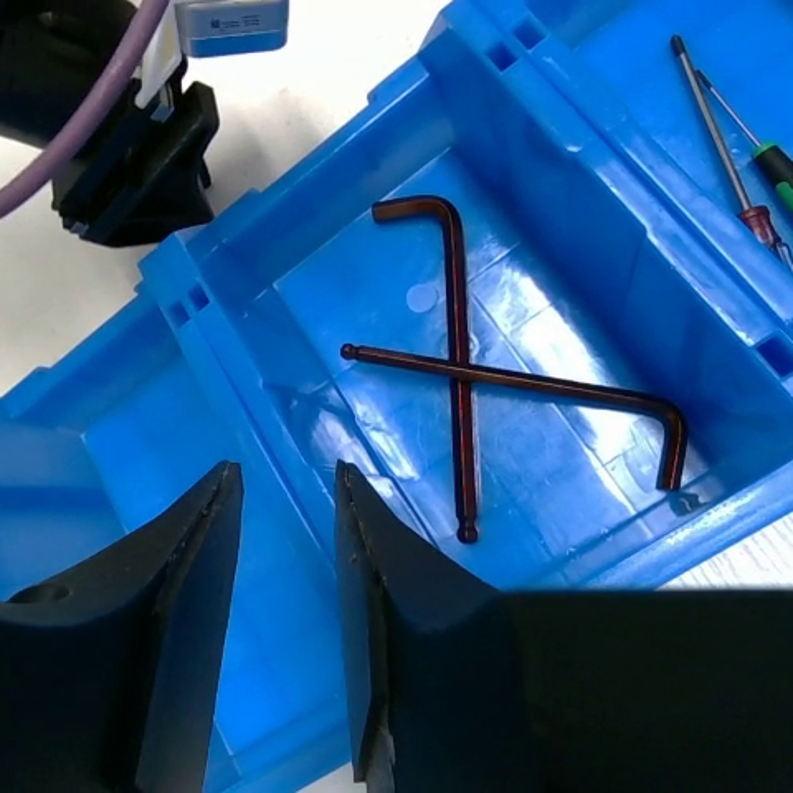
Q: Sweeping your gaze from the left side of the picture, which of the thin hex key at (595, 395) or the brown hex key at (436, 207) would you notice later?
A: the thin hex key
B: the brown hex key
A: A: the thin hex key
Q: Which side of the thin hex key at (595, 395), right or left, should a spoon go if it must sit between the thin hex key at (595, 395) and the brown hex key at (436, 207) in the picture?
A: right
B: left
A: B: left
